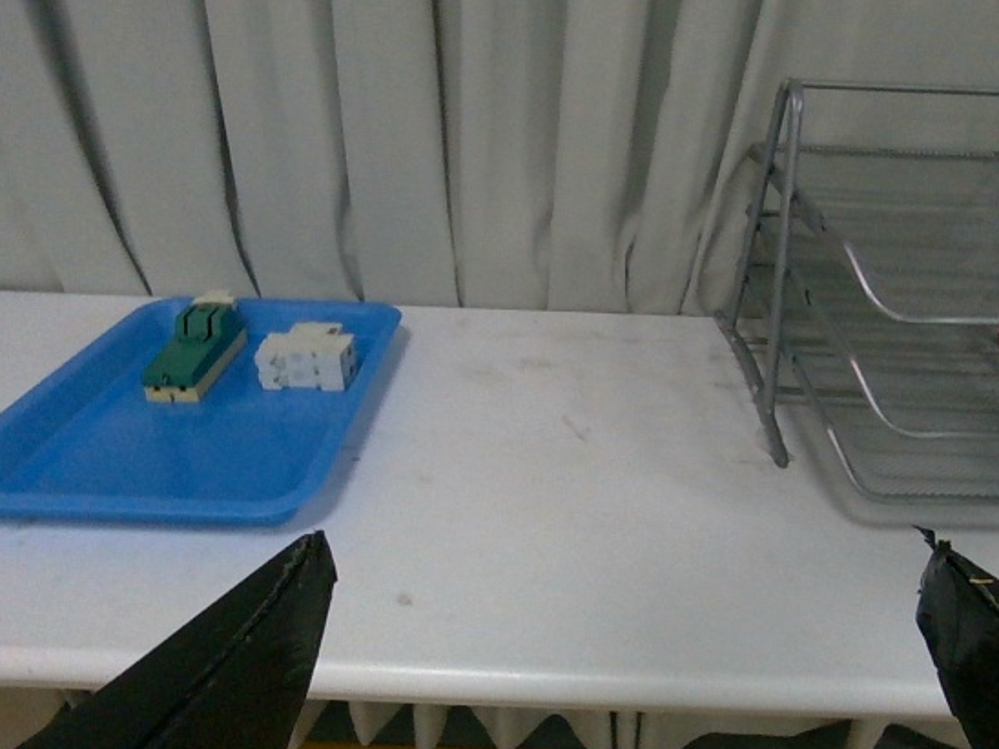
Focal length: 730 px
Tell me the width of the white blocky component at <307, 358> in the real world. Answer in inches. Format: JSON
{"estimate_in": 3.3}
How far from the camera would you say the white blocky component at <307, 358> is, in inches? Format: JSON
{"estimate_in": 24.7}
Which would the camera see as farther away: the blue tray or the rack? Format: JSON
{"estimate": "rack"}
